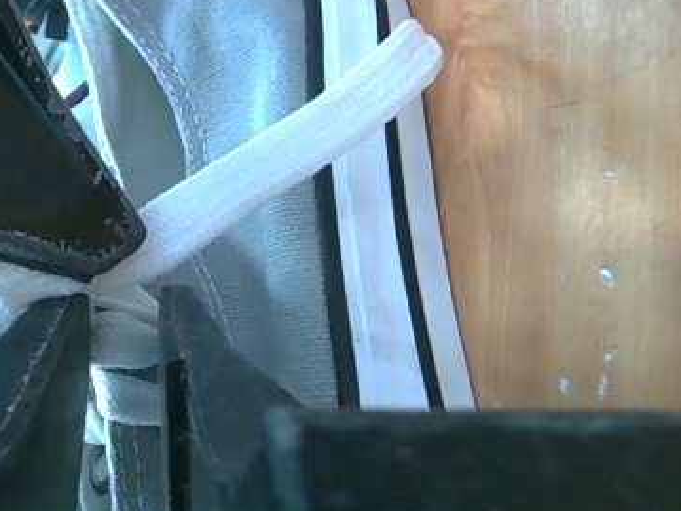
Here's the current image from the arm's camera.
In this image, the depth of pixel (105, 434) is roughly 15.4 centimeters.
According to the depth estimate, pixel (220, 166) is 14.3 centimeters from the camera.
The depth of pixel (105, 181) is 12.7 centimeters.
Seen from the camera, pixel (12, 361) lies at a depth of 9.8 centimeters.
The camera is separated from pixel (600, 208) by 13.2 centimeters.
